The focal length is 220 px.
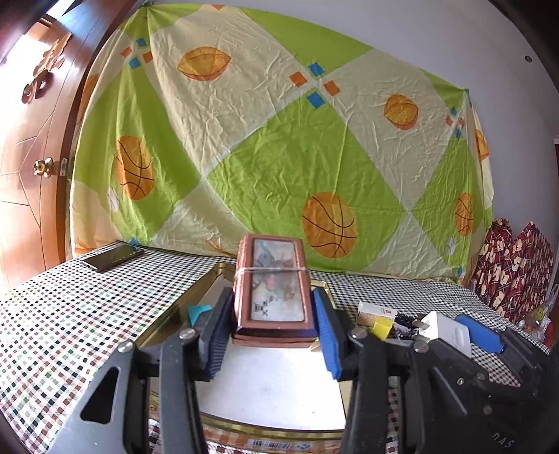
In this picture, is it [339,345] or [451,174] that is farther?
[451,174]

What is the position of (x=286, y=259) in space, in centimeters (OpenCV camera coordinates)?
(0.4, 1.9, 12.7)

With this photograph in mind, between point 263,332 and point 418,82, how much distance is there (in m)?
0.811

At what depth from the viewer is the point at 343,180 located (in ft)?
1.624

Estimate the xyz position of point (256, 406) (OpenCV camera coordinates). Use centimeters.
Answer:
(-1.9, 15.5, 13.6)

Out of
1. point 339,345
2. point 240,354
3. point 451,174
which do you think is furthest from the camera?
point 451,174

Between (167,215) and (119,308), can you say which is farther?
(167,215)

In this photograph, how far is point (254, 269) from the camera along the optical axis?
0.116 metres

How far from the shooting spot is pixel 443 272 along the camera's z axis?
0.576 metres

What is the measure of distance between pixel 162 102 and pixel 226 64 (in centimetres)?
18.7

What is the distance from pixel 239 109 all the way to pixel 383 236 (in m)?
0.486

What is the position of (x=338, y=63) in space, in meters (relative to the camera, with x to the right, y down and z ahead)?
(0.163, -0.451, 0.444)

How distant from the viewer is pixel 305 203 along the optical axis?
0.494m

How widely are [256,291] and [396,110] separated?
2.086 ft

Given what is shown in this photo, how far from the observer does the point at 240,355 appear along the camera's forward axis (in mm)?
205

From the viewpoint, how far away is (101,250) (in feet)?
1.289

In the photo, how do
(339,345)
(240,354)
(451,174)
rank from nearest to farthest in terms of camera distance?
(339,345)
(240,354)
(451,174)

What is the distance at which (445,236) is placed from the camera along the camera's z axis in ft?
1.837

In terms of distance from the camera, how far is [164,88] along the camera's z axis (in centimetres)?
40.3

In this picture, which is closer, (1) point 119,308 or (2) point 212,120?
(1) point 119,308

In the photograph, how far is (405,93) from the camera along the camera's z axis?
47.9 cm

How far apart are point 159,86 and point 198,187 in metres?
0.309

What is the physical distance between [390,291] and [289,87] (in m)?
0.565
